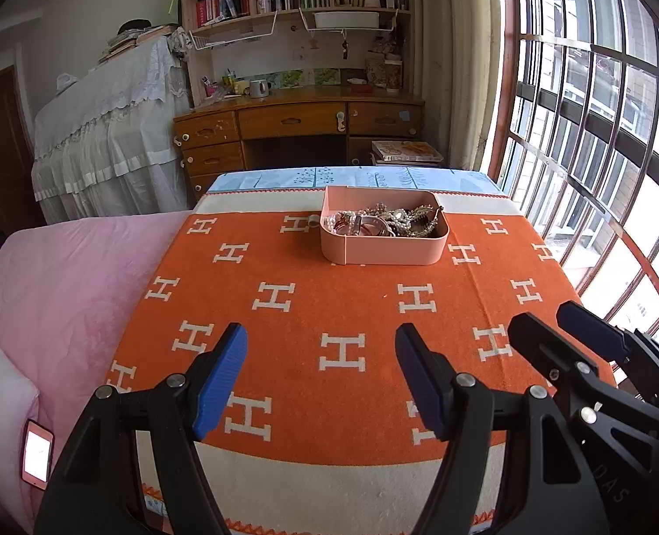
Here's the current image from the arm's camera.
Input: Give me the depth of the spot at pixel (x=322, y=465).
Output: 0.185 metres
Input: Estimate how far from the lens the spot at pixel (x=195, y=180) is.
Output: 1.235 metres
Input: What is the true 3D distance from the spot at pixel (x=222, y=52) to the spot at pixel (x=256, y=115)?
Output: 0.722 metres
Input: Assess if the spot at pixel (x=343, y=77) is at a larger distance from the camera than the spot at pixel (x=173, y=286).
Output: Yep
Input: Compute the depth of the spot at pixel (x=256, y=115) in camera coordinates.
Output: 1.022 metres
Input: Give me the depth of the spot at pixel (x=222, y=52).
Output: 1.149 metres
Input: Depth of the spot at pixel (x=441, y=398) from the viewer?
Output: 0.071 metres
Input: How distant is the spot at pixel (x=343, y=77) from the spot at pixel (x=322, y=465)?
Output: 1.729 metres
